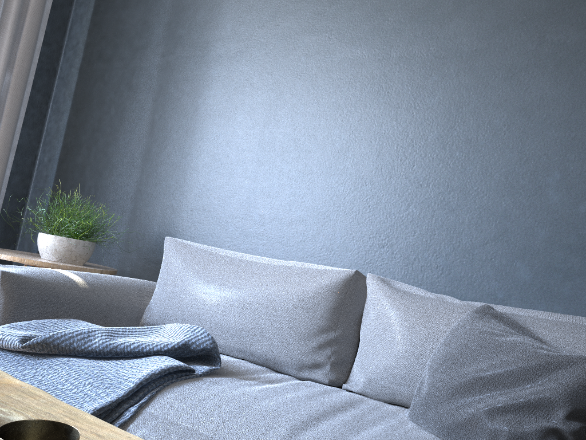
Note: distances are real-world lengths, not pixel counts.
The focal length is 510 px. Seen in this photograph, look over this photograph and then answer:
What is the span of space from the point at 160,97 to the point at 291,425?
6.58 ft

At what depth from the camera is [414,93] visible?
1.99 meters

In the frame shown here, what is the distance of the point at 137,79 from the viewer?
2757mm

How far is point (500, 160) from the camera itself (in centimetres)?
180

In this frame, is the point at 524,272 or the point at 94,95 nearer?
the point at 524,272

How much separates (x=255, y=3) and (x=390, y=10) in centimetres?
71

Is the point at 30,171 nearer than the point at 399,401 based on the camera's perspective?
No

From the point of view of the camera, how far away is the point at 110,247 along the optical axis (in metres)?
2.64

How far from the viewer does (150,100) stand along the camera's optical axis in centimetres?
268

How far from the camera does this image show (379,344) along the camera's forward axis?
1513 millimetres

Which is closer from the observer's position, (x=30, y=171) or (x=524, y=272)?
(x=524, y=272)

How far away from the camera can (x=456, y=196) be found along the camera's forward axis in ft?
6.06

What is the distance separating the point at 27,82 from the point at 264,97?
139 cm

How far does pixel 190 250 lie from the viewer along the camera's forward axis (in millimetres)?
1978

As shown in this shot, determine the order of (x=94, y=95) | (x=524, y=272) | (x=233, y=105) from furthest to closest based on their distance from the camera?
(x=94, y=95)
(x=233, y=105)
(x=524, y=272)

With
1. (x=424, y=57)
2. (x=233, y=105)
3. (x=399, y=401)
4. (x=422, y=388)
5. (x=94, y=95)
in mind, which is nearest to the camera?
(x=422, y=388)

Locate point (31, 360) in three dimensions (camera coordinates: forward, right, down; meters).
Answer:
(1.37, -0.70, 0.36)

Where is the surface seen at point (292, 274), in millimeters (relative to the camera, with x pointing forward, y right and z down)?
(1740, -3, 158)

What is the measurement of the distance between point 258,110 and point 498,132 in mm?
1052

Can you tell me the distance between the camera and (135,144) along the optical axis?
2680 millimetres

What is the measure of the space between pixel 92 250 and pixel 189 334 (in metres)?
0.99

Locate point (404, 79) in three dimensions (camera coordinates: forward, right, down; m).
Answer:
(2.02, 0.45, -0.59)

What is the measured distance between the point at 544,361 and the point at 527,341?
109mm
